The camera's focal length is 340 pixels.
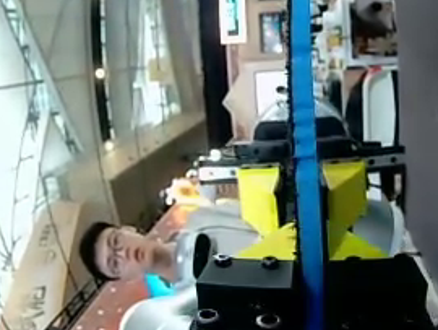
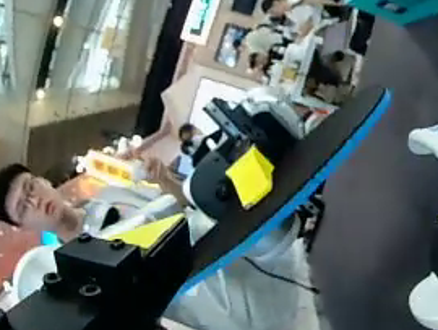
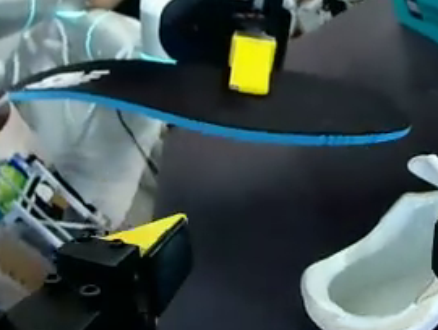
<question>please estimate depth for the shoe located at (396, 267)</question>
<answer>27 cm.</answer>
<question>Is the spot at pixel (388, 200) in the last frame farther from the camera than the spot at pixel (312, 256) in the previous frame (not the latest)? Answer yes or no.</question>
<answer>No.</answer>
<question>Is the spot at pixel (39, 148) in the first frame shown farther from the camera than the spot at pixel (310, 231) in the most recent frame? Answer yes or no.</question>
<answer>Yes.</answer>
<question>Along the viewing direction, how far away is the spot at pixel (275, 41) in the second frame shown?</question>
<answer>366 cm.</answer>
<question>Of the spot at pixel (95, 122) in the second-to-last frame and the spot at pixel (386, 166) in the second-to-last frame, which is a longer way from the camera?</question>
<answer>The spot at pixel (95, 122) in the second-to-last frame.</answer>
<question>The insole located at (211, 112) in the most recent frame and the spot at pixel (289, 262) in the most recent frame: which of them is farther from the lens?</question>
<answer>The spot at pixel (289, 262) in the most recent frame.</answer>
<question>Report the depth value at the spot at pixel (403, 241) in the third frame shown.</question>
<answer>27 cm.</answer>
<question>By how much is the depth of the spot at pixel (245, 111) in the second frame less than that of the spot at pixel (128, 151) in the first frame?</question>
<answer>635 cm.</answer>
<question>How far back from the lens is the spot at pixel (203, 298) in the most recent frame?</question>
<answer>46 cm.</answer>
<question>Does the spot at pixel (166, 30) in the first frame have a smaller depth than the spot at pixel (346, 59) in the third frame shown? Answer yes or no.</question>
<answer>No.</answer>
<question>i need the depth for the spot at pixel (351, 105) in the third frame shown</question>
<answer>18 cm.</answer>
